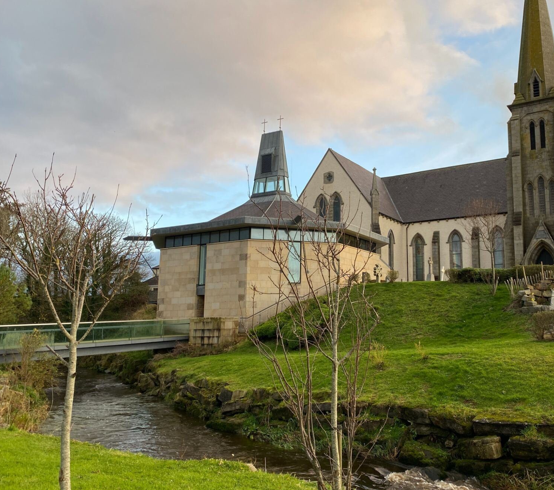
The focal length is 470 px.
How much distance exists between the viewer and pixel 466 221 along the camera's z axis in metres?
43.8

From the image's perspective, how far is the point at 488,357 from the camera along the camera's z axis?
1330 centimetres

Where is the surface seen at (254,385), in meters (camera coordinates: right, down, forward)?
(-0.74, 4.62, 15.57)

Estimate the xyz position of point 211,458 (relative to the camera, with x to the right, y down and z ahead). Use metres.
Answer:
(-1.44, 4.70, 10.42)

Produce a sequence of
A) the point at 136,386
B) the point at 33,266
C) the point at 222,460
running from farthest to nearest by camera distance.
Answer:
1. the point at 136,386
2. the point at 222,460
3. the point at 33,266

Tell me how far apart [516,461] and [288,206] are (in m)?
24.8

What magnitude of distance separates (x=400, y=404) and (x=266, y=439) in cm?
383

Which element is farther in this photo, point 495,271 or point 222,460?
point 495,271

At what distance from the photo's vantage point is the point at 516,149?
3912cm

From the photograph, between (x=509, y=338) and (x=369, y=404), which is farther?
(x=509, y=338)

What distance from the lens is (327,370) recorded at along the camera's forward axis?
616 inches

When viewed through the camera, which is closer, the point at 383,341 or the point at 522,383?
the point at 522,383

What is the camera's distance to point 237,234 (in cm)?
2858

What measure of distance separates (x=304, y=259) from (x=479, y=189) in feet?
146

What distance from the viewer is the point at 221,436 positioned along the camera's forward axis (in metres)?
13.6

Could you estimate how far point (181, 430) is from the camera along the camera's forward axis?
14.3 meters

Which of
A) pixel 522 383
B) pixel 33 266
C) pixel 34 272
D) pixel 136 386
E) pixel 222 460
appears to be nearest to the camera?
pixel 34 272

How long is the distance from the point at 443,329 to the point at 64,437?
17558 millimetres

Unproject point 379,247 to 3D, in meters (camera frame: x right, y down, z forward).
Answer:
(8.59, 0.23, 39.45)

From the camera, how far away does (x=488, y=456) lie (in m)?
9.49

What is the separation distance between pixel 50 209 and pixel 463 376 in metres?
10.6

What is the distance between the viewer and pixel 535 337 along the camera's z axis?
15680 mm

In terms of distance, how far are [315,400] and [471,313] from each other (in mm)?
11926
